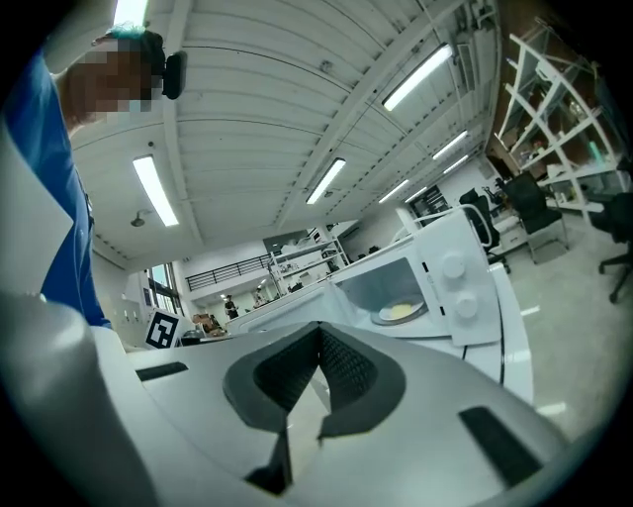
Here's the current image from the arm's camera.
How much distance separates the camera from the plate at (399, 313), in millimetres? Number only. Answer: 396
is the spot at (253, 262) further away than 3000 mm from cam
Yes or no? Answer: Yes
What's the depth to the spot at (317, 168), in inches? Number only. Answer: 102.2
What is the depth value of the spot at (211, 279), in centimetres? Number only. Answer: 400.9
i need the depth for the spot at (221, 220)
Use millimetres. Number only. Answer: 2762
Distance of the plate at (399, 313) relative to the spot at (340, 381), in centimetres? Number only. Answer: 40.4
